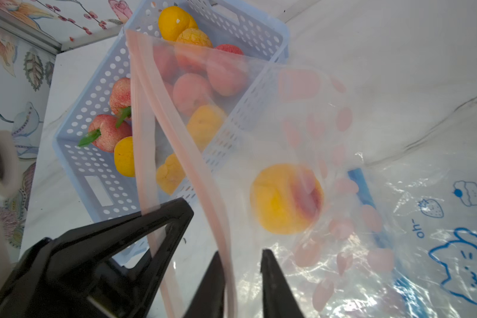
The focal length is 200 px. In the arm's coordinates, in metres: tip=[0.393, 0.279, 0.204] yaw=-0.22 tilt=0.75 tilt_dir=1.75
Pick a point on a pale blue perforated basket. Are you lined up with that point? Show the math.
Pale blue perforated basket: pixel (234, 23)
Going straight down, the gripper lands at: (289, 221)
Gap right in the image ≈ -0.061 m
Gap up in the image ≈ 0.255 m
Image right, in the arm's axes = (cos(yaw), sin(yaw)) = (cos(-0.22), sin(-0.22)) = (0.976, -0.218)
Image up, in the arm's axes = (-sin(yaw), cos(yaw)) = (0.218, 0.976)
Move = gap right * image right + gap up * image up = -0.061 * (0.976, -0.218) + 0.255 * (0.218, 0.976) = (-0.004, 0.262) m
New position = tip + move = (0.393, 0.279) + (-0.004, 0.262) = (0.389, 0.541) m
Length of the move = sqrt((-0.004)^2 + 0.262^2) = 0.262 m
Lined up (within 0.02 m)? 0.262 >= 0.02, so no
